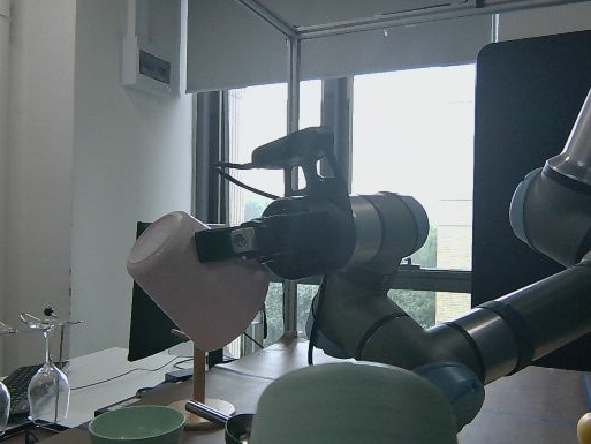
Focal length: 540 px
Input: What distance is the surface at (x=554, y=411) from the camera at?
(a) 1684 mm
(b) 992 mm
Output: b
Input: Which one is closer up, the surface at (x=266, y=20) or the surface at (x=370, y=205)?
(a) the surface at (x=266, y=20)
(b) the surface at (x=370, y=205)
Output: b
Input: how much behind the surface at (x=295, y=247) is the surface at (x=75, y=106)
(a) 2031 mm
(b) 1118 mm
Output: a
Input: please estimate depth for the surface at (x=430, y=365)
(a) 800 mm
(b) 461 mm
(c) 1390 mm
(d) 2413 mm
Output: b
Input: Estimate the real-world distance between the surface at (x=370, y=205) and the surface at (x=554, y=411).
(a) 2848 mm
(b) 717 mm
(c) 1429 mm
Output: b
Input: How far off is the surface at (x=242, y=269) from whoever took this picture?
(a) 447 mm
(b) 279 mm
(c) 174 mm
(d) 108 mm
Output: a
